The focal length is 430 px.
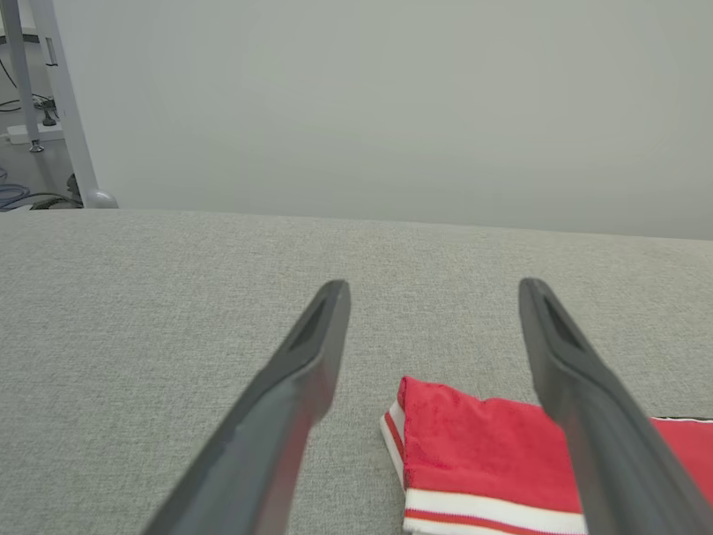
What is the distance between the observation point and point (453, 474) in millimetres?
195

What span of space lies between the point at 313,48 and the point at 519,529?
562 mm

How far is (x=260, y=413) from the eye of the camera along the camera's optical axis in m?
0.072

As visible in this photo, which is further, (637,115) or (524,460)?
(637,115)

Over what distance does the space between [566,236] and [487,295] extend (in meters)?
0.184

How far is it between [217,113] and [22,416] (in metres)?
0.480

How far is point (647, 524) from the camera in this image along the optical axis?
5.1 centimetres

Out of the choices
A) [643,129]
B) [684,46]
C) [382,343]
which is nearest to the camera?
[382,343]

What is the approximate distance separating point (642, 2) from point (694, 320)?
1.397ft

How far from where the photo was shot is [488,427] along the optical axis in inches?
8.23

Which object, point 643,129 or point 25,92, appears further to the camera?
point 25,92

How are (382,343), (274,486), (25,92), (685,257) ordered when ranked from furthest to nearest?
(25,92) → (685,257) → (382,343) → (274,486)

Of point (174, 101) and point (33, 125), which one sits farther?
point (33, 125)

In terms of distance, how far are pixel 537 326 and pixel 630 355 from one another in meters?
0.250

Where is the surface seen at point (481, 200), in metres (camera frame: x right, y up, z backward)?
(0.199, 0.107, -0.663)

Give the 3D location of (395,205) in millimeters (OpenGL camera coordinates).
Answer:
(63, 99, -679)

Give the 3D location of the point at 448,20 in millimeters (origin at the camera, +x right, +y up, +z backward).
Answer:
(115, 311, -524)

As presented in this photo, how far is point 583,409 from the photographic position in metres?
0.068

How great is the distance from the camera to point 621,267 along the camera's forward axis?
0.386 m

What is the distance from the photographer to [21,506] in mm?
198

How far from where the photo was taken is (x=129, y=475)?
0.689ft

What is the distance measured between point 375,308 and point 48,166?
1.436 meters

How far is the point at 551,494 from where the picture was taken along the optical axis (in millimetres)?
191
